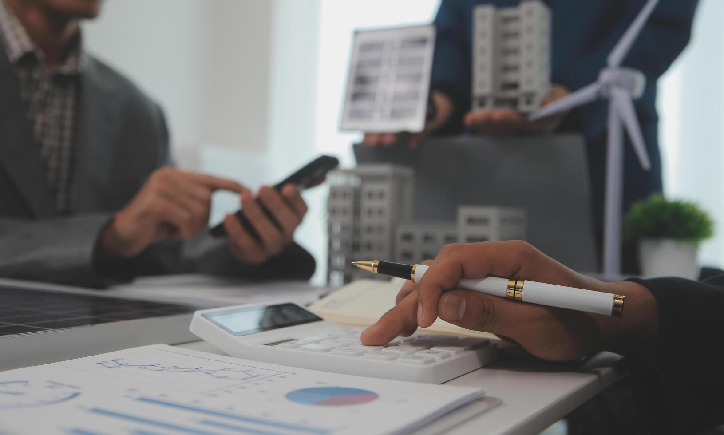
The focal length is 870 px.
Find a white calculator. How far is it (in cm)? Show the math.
Location: (335, 344)
Edges: (192, 324), (492, 361)
Size in pixels = √((492 − 192)² + (361 − 324)²) = 302 px
True size ≈ 16.9 cm
Distance = focal length × true size ÷ size in pixels = 870 × 16.9 ÷ 302 = 48.7 cm
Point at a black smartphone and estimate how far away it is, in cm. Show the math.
Location: (295, 179)
Edges: (217, 237), (334, 157)
Size in pixels = √((334 − 217)² + (237 − 157)²) = 142 px
True size ≈ 12.9 cm
Distance = focal length × true size ÷ size in pixels = 870 × 12.9 ÷ 142 = 79.0 cm
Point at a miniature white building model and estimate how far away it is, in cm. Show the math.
Location: (392, 223)
Edges: (329, 219), (525, 225)
Size in pixels = √((525 − 329)² + (225 − 219)²) = 196 px
True size ≈ 19.6 cm
Distance = focal length × true size ÷ size in pixels = 870 × 19.6 ÷ 196 = 87.0 cm
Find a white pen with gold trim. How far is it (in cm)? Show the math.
Location: (512, 288)
Edges: (354, 262), (621, 307)
Size in pixels = √((621 − 354)² + (307 − 262)²) = 271 px
True size ≈ 14.7 cm
Distance = focal length × true size ÷ size in pixels = 870 × 14.7 ÷ 271 = 47.2 cm
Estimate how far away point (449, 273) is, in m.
0.48
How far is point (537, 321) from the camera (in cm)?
48.5
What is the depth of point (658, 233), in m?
0.82
